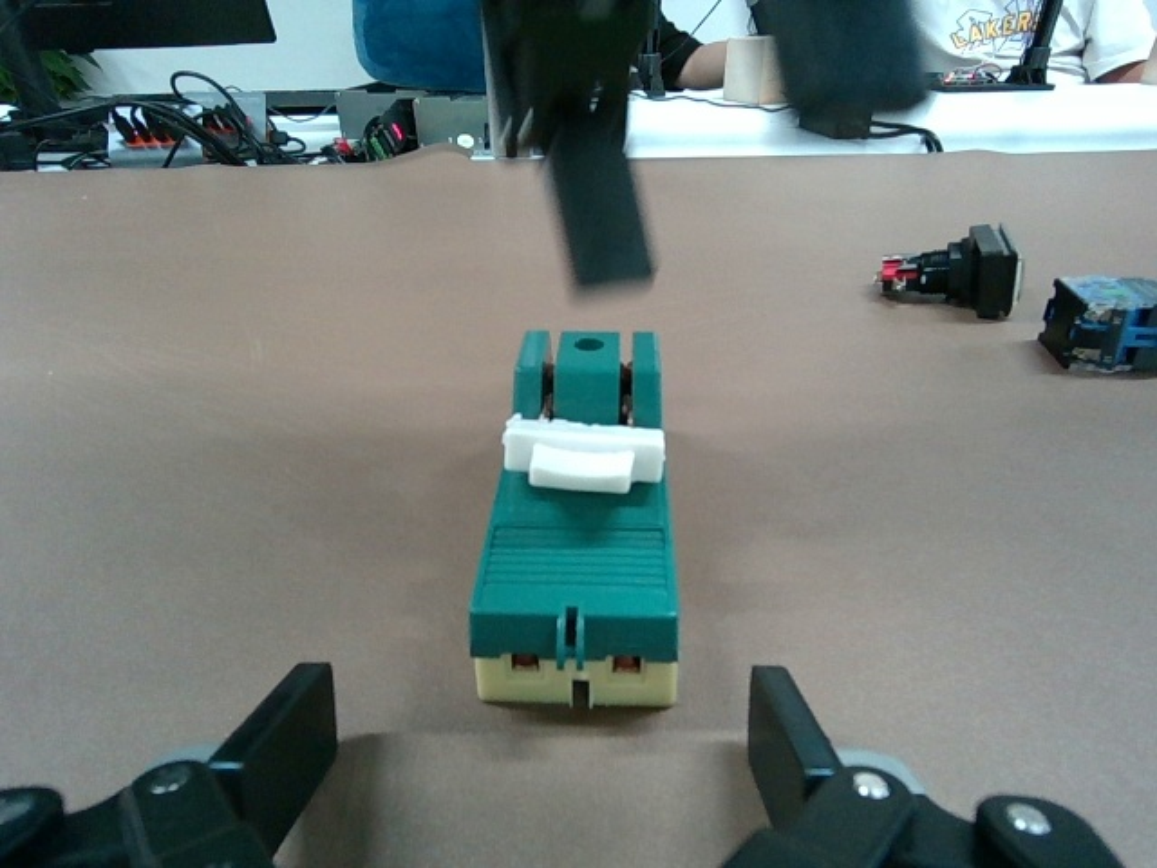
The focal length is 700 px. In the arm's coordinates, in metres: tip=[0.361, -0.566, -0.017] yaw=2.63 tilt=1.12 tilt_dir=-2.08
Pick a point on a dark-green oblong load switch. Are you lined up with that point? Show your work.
Dark-green oblong load switch: at (575, 552)
Spot straight below the gripper: (540, 706)
Offset right in the picture ~ 0.009 m
Offset up in the picture ~ 0.012 m
Picture right, in the arm's axes = (cos(yaw), sin(yaw)) = (cos(2.63), sin(2.63)) = (-0.872, 0.490)
Picture up, in the arm's axes = (-sin(yaw), cos(yaw)) = (-0.490, -0.872)
Move = offset right * picture right + offset up * picture up = 0.009 * (-0.872, 0.490) + 0.012 * (-0.490, -0.872) = (-0.014, -0.006) m
New position = tip + move = (0.361, -0.566) + (-0.014, -0.006) = (0.347, -0.572) m
Length of the move = sqrt((-0.014)**2 + (-0.006)**2) = 0.015 m
Lined up (within 0.02 m)? 0.015 < 0.02, so yes
